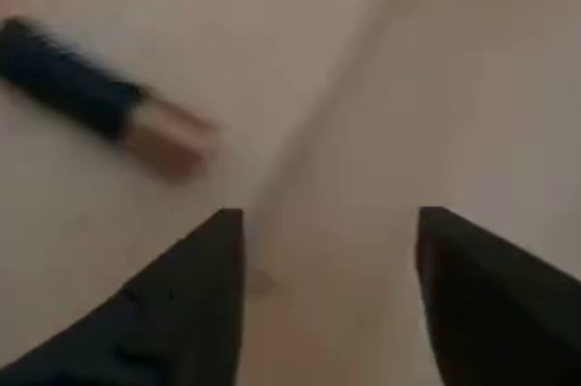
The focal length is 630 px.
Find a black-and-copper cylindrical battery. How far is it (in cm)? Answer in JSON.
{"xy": [75, 88], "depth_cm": 12.6}
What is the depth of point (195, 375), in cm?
6.9
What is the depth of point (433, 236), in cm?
9.4
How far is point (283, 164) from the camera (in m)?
0.143
